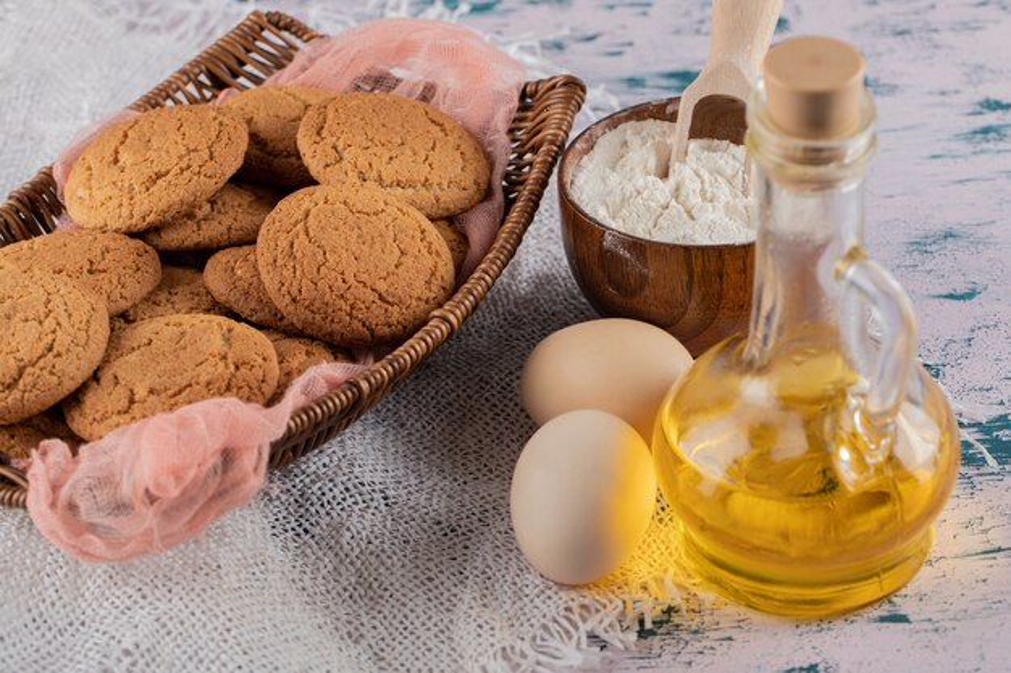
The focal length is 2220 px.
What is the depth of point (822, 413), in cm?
67.1
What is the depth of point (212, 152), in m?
0.785
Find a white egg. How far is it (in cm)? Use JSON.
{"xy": [582, 496], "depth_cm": 69.1}
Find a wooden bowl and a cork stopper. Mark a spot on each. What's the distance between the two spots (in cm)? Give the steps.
Wooden bowl: pixel (653, 265), depth ≈ 76.6 cm
Cork stopper: pixel (814, 87), depth ≈ 60.0 cm
Gap in the image plane ≈ 5.4 cm
Depth gap = 76.6 − 60.0 = 16.6 cm
Total distance = √(gap in the image plane² + depth gap²) = √(5.4² + 16.6²) = 17.5 cm
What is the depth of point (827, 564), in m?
0.672
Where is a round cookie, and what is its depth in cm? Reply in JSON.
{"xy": [171, 372], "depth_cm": 72.1}
